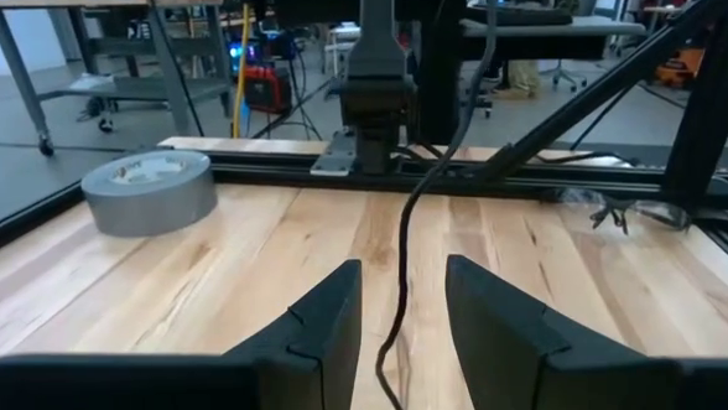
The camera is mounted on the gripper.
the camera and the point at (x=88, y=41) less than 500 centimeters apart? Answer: yes
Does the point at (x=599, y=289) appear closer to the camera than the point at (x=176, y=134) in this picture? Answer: yes
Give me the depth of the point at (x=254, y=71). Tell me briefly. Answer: I'd say 329.1 centimeters.
